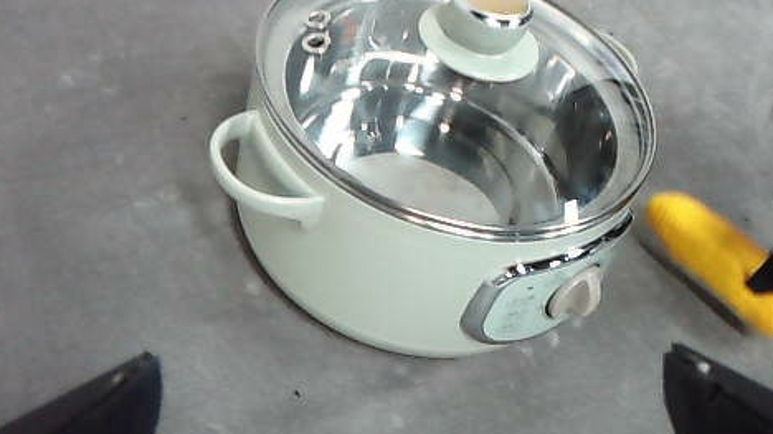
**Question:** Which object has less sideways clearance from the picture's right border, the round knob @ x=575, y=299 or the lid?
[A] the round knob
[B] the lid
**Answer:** [A]

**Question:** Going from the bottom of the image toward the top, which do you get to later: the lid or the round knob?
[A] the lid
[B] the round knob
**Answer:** [A]

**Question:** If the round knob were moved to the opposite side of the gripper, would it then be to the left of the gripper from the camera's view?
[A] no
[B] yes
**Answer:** [B]

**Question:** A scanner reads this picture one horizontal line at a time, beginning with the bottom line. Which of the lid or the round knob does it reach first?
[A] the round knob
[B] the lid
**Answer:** [A]

